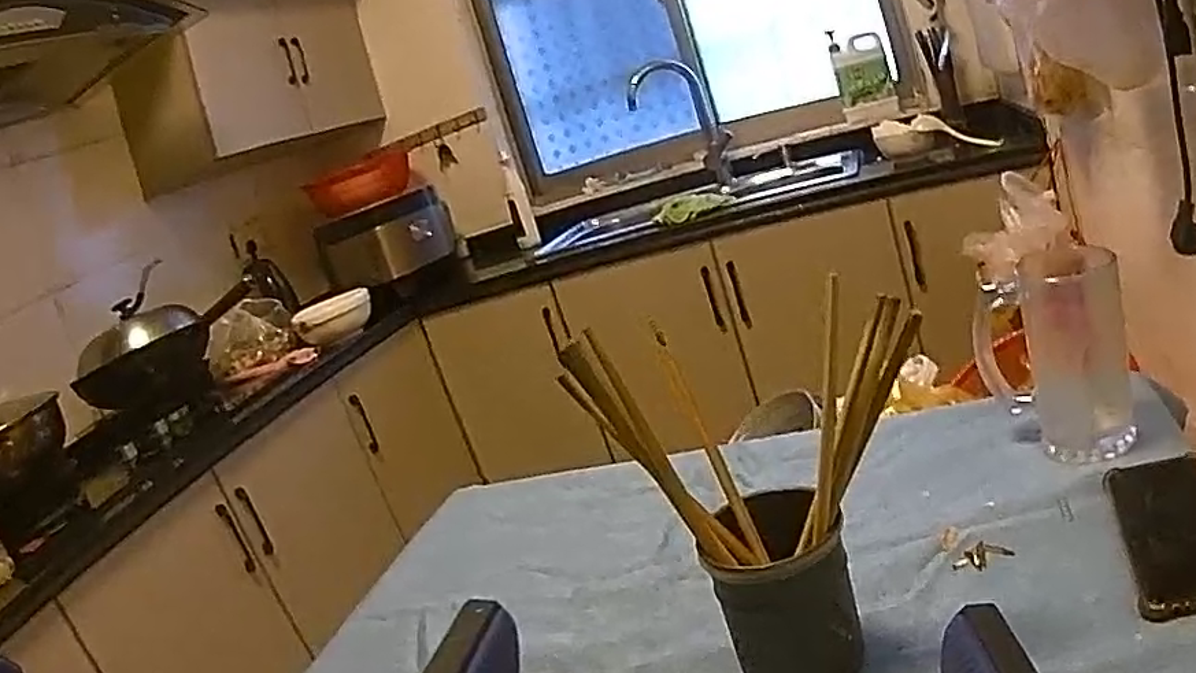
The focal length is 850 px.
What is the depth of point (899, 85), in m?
2.069
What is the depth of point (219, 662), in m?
1.121
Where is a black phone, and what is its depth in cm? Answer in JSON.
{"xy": [1192, 561], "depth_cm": 44.6}
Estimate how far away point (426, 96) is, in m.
2.224
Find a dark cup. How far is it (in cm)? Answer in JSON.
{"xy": [789, 616], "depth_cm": 43.7}
